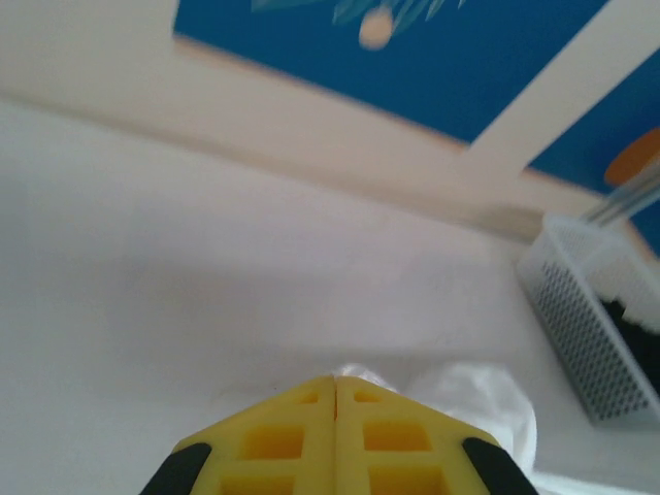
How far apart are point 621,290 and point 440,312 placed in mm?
426

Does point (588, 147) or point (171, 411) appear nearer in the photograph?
point (171, 411)

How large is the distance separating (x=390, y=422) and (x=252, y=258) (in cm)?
38.5

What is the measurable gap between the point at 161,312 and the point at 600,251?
77.0 cm

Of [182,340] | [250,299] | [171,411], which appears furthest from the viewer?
[250,299]

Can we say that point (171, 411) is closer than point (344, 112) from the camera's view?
Yes

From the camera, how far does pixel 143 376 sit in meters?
0.32

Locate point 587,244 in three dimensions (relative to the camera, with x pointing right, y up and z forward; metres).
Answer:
(0.474, 0.004, 0.741)

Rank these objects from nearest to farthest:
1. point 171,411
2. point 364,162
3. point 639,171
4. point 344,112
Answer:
point 171,411, point 344,112, point 364,162, point 639,171

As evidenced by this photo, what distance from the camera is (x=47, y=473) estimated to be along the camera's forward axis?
263mm

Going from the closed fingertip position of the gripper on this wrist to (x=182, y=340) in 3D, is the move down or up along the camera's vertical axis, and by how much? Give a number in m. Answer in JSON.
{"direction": "down", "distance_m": 0.048}

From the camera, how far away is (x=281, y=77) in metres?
0.45

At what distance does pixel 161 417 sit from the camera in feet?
1.03

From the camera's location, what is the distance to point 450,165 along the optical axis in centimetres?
61.2

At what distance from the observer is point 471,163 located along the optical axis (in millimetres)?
616

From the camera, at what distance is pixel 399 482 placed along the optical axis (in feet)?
0.20

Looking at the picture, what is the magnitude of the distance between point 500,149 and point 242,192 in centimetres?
38.5

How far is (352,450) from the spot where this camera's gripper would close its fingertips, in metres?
0.03

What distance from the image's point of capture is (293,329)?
0.42 meters

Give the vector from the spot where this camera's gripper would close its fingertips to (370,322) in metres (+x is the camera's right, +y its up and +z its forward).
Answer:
(0.045, -0.053, 0.380)

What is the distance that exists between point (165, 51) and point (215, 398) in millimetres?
335

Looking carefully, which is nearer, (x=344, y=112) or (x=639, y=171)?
(x=344, y=112)

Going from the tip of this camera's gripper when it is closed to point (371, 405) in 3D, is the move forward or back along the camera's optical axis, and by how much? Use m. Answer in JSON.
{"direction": "back", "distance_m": 0.018}

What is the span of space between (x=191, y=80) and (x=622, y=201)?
0.78 metres

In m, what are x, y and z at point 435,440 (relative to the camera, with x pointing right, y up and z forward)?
(0.017, -0.031, 0.064)

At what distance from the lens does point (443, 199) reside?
26.67 inches

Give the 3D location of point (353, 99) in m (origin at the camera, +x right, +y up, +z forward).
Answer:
(0.027, 0.177, 0.487)
